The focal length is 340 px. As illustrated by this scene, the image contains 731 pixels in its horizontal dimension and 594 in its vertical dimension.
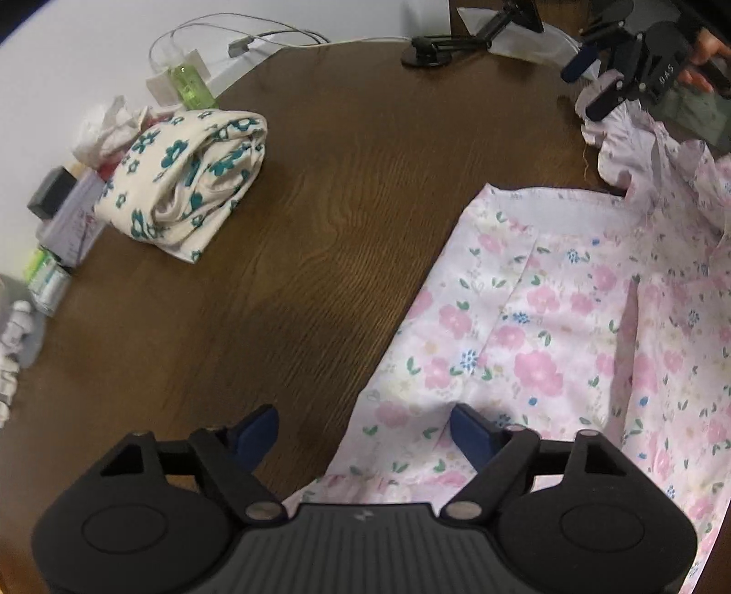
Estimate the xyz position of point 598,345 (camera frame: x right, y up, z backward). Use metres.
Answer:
(0.128, -0.024, -0.155)

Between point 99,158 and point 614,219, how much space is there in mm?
501

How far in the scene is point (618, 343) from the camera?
0.501 ft

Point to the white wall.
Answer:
(67,68)

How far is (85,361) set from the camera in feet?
0.745

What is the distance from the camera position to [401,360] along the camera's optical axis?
0.160 m

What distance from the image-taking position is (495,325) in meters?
0.169

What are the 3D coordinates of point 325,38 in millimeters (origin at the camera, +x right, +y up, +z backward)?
(-62, 408, -417)

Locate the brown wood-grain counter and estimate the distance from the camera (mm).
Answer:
(319, 219), 233 mm

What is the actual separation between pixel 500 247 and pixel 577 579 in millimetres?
181

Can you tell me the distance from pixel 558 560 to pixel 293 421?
0.156 m

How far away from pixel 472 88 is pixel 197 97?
1.054 feet

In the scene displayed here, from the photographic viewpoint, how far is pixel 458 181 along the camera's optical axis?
227 millimetres

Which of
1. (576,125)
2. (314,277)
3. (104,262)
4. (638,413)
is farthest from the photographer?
(104,262)

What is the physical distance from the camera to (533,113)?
10.04 inches

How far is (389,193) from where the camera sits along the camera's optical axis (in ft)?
0.763

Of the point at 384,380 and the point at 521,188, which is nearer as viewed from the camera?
the point at 384,380

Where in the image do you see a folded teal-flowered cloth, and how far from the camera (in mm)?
(186, 178), 224 mm

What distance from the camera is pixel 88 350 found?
231 millimetres

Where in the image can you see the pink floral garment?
[548,329]

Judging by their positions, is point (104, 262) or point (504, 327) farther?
point (104, 262)
